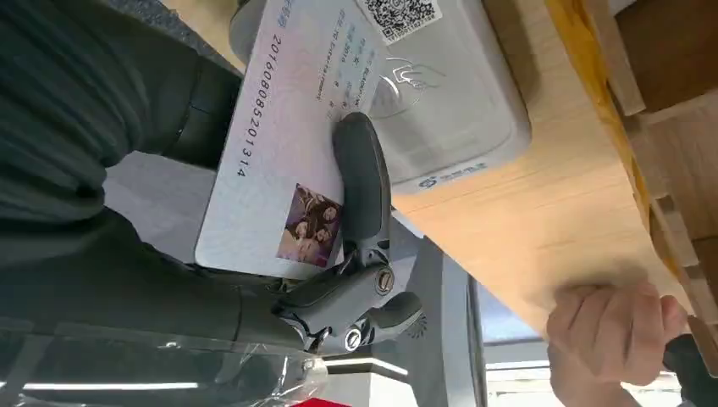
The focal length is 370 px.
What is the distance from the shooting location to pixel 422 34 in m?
0.129

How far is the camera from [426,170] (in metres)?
0.186

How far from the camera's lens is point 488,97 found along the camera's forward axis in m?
0.148

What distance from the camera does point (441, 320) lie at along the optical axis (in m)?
1.234

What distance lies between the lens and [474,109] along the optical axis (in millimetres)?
153
